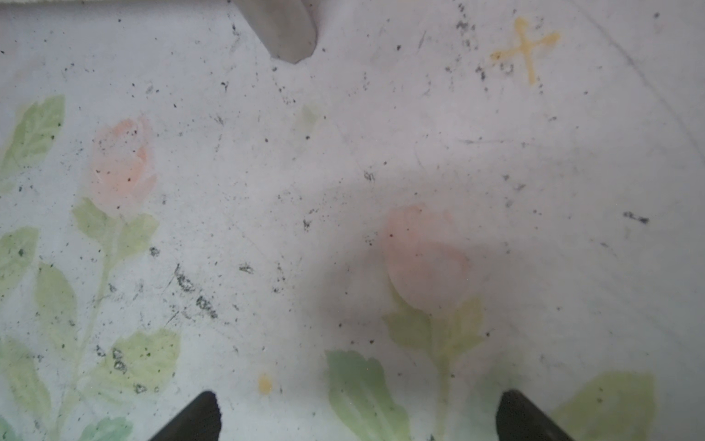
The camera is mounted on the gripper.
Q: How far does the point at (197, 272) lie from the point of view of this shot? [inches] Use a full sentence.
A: The depth of the point at (197, 272) is 5.9 inches.
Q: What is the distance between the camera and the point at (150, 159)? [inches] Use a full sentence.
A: Looking through the camera, the point at (150, 159) is about 6.3 inches away.
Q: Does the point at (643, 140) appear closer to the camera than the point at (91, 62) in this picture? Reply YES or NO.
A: YES
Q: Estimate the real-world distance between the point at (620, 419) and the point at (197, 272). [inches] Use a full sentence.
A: The actual distance between the point at (620, 419) and the point at (197, 272) is close to 7.2 inches.
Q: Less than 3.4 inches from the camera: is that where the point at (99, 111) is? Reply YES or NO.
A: NO
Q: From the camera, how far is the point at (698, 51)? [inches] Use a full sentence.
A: The z-distance from the camera to the point at (698, 51) is 4.5 inches.
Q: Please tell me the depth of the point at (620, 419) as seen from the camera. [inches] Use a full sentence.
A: The distance between the lens and the point at (620, 419) is 4.2 inches.
